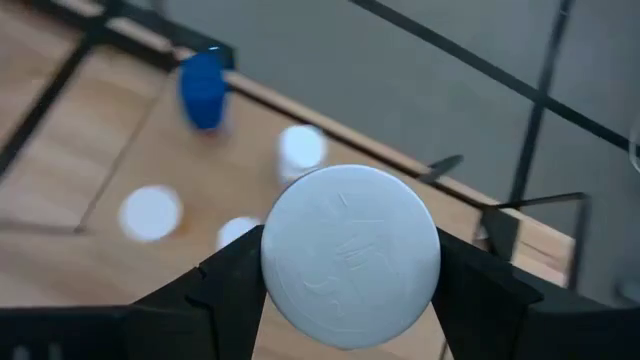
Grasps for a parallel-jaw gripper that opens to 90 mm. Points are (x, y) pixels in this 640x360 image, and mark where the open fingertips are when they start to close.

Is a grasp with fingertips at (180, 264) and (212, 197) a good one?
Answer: No

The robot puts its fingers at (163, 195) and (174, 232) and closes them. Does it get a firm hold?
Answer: No

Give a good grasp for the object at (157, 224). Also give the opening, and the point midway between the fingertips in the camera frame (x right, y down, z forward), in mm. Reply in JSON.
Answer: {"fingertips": [[144, 252], [176, 183]], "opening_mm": 67, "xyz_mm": [-145, 32, 299]}

